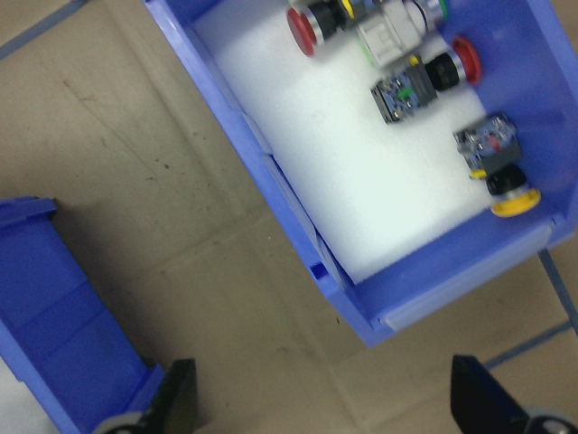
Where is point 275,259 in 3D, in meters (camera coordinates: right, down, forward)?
(-0.017, 0.041, 0.397)

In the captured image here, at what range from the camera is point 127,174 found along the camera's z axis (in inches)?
15.14

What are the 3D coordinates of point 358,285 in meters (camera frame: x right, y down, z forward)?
(0.059, 0.063, 0.380)

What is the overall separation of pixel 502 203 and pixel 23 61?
432 mm

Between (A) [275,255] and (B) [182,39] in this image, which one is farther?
(A) [275,255]

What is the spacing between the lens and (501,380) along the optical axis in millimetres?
416

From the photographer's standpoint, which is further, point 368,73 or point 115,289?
point 115,289

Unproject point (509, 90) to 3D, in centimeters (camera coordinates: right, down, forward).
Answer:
(16.1, -9.3, 30.9)

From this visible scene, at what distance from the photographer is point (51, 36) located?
0.36 m

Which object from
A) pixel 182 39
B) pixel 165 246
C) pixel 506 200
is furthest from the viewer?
pixel 165 246

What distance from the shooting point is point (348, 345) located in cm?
41.1

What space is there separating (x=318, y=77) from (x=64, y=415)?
0.32 metres

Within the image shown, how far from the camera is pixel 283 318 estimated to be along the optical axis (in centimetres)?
40.6

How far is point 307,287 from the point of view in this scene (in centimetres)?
40.1

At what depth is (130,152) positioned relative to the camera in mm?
381

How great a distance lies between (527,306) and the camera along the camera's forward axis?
1.327 ft

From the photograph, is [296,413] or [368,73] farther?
[296,413]

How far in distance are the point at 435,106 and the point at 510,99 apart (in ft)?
0.20

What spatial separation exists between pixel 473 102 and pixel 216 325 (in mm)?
310

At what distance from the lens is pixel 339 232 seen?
14.79 inches

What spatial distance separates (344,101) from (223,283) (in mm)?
201

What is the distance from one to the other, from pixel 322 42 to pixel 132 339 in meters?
0.32

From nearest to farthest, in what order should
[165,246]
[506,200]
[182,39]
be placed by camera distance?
[182,39], [506,200], [165,246]
